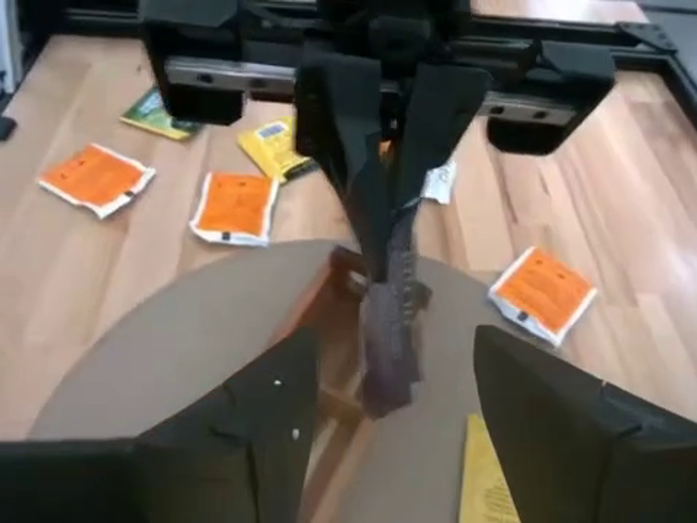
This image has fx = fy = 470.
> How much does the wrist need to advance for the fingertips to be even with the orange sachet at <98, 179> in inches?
12.0
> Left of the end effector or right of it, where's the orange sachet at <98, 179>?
left
